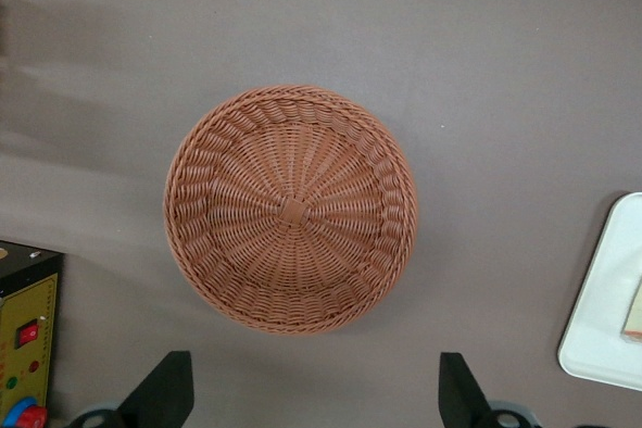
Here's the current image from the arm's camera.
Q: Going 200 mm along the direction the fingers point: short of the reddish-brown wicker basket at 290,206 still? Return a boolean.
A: True
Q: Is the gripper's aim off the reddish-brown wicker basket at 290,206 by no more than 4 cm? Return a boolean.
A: False
